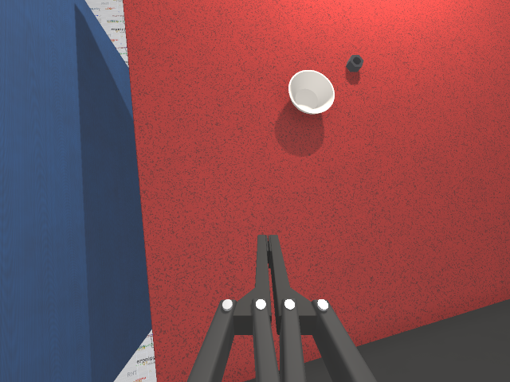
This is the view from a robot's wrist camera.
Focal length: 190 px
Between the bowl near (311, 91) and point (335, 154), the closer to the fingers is point (335, 154).
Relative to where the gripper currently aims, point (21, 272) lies 0.337 metres left and 0.129 metres down.
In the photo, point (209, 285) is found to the left of the gripper.
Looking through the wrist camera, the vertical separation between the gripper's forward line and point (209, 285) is 0.216 metres down.
